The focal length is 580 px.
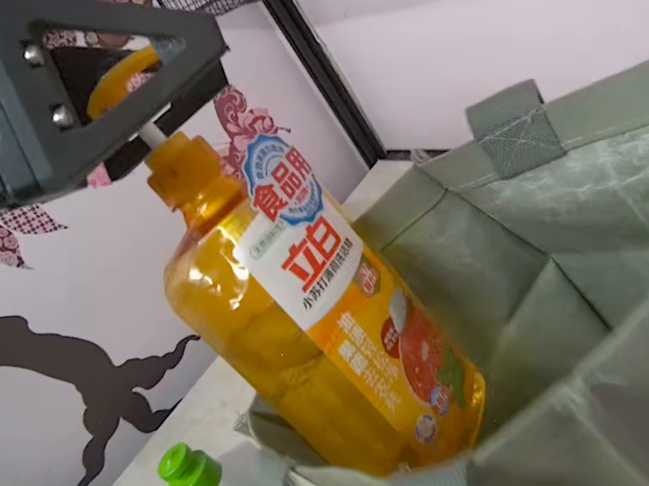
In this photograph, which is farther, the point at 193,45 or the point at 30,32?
the point at 193,45

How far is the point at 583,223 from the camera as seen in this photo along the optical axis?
0.298m

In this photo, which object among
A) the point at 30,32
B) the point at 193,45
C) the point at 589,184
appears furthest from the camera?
the point at 589,184

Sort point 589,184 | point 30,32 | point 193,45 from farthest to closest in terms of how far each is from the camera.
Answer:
point 589,184, point 193,45, point 30,32

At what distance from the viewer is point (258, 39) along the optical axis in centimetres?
89.3

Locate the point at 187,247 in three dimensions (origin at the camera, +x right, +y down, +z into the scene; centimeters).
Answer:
(-5.7, 0.1, 27.0)

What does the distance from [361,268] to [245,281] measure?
0.053m

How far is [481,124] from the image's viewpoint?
0.310m

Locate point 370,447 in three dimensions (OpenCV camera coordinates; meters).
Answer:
(0.023, 0.089, 0.278)

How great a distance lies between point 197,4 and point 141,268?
1.113 feet

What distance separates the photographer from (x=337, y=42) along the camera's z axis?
88.9 cm

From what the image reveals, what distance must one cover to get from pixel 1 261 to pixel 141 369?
21.5 centimetres

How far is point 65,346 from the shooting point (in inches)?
31.93

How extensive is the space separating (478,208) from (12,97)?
23.3 cm

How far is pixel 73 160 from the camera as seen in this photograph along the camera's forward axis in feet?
0.745

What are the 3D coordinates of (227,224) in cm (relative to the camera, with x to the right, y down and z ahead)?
(-3.9, -0.8, 25.9)

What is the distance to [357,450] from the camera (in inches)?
10.99

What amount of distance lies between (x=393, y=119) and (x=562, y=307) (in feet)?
2.073

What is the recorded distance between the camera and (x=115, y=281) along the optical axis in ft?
2.730

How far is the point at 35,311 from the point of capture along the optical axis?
78.8 cm

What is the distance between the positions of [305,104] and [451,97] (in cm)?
25.2

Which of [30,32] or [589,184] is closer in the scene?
[30,32]
